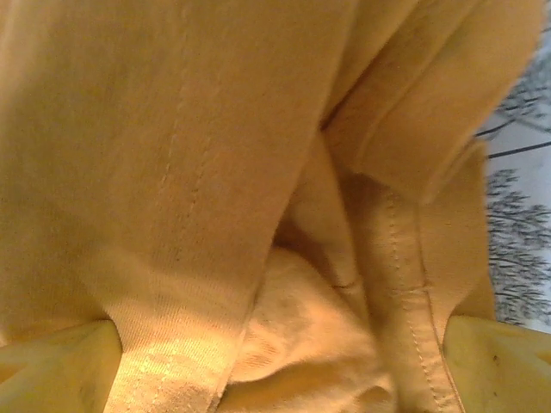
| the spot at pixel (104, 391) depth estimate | 85 millimeters |
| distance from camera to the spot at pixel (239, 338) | 84 millimeters |
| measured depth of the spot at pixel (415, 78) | 70 millimeters |
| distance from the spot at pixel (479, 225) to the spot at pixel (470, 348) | 30 millimeters |
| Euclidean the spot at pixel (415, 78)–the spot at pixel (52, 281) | 97 millimeters |
